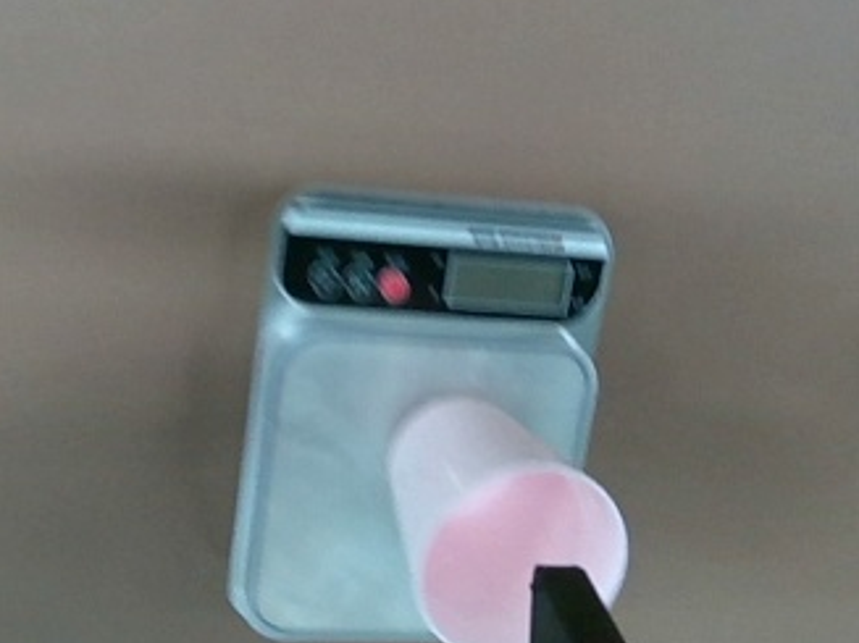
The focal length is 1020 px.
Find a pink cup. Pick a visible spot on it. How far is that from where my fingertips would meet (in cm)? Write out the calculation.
Where the fingertips would meet: pixel (235, 587), depth ~ 16.4 cm
Pink cup: pixel (539, 518), depth ~ 34.7 cm
Forward = object depth - fingertip depth = 34.7 - 16.4 = 18.3 cm
Right of the fingertips ~ 9.2 cm
Down from the fingertips ~ 4.6 cm
Distance = sqrt(forward**2 + right**2 + down**2) = sqrt(18.3**2 + 9.2**2 + 4.6**2) = 21.0 cm
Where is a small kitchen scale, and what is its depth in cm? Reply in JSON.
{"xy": [405, 303], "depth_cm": 42.9}
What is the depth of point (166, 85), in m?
0.408
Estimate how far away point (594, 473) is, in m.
0.480
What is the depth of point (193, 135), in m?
0.414
